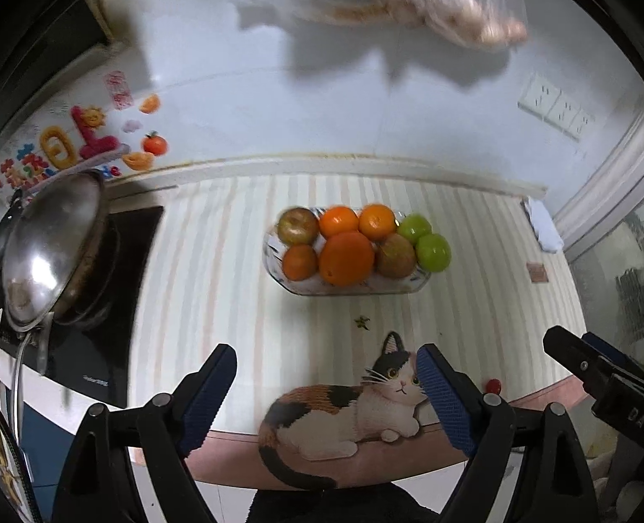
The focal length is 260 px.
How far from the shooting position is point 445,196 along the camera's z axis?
0.513 metres

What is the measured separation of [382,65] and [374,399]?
0.504 meters

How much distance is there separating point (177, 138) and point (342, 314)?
17.71 inches

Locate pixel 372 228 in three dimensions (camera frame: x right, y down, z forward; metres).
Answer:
(0.079, -0.053, 0.398)

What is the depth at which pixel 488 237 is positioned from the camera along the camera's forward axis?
47.0 cm

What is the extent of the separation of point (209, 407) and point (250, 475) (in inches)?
12.16

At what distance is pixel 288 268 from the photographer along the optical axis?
35.8 centimetres

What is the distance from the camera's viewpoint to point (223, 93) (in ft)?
1.114

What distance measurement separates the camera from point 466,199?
1.690ft

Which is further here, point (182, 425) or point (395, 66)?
point (395, 66)

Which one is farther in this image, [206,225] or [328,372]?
[206,225]

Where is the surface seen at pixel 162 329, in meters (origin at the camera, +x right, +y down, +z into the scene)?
(-0.260, 0.107, 0.348)

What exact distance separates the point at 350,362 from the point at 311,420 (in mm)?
101

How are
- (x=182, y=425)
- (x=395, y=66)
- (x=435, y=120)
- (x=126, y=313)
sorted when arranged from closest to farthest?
(x=182, y=425), (x=395, y=66), (x=126, y=313), (x=435, y=120)

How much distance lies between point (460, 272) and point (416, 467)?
34.2 centimetres

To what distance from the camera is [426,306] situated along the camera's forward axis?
0.390m

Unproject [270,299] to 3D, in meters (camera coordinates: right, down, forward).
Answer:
(-0.078, 0.057, 0.385)

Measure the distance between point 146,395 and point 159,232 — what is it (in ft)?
1.000

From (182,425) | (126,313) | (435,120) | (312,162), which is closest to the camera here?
(182,425)

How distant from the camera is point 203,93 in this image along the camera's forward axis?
0.330 meters

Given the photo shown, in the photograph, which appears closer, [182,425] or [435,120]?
[182,425]

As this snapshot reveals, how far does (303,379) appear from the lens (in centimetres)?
33.1

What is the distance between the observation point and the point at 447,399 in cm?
7.5
